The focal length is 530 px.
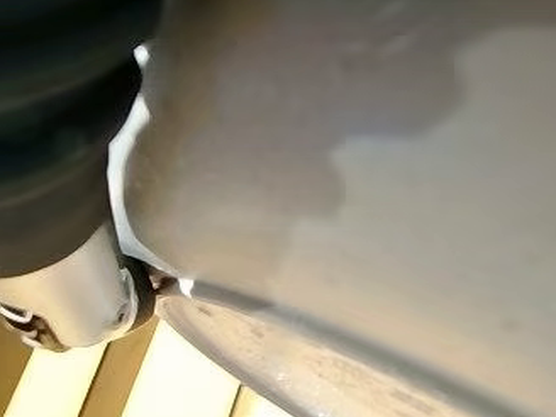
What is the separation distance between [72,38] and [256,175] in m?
0.032

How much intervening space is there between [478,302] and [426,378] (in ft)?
0.042

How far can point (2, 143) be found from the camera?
0.189 ft

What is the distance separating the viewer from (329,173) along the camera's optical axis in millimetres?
73

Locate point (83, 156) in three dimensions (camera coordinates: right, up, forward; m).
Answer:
(-0.024, 0.006, 0.065)

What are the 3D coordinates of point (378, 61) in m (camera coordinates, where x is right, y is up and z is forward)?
(0.012, 0.017, 0.067)

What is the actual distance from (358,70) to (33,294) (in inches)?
2.55

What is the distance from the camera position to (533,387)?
0.224 ft

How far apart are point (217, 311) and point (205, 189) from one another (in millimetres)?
27

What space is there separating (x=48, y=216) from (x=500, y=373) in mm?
62

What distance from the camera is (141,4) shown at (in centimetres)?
6.1

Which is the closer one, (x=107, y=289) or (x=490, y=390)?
(x=490, y=390)

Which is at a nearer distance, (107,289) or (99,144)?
(99,144)

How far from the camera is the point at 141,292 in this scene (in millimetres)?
112

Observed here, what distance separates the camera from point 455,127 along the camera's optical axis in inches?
2.58

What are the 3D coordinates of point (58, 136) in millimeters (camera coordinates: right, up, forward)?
(-26, 8, 61)

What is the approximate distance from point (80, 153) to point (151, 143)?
0.020 metres

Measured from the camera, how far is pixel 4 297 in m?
0.088

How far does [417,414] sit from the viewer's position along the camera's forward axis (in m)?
0.095

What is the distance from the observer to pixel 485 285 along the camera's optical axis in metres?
0.067
